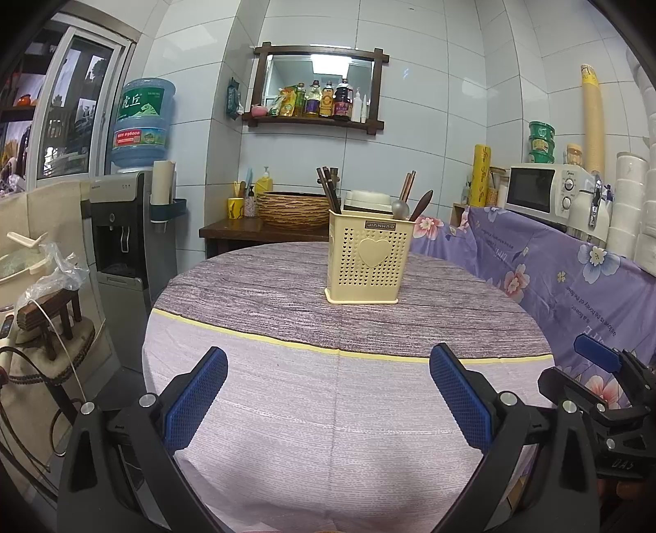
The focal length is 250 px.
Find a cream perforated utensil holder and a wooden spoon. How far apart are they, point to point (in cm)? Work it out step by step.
Cream perforated utensil holder: at (367, 259), depth ~ 41.6 cm
Wooden spoon: at (422, 204), depth ~ 39.0 cm
Difference in the image plane ~ 13.2 cm
Depth difference = 41.6 - 39.0 = 2.6 cm
Total distance = sqrt(difference in the image plane**2 + depth difference**2) = sqrt(13.2**2 + 2.6**2) = 13.5 cm
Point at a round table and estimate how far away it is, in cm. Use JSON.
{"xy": [336, 410], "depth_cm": 22.1}
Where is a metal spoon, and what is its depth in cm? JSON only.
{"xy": [400, 208], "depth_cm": 43.4}
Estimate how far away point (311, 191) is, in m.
1.348
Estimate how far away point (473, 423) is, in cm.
6.2
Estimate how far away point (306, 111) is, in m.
1.116
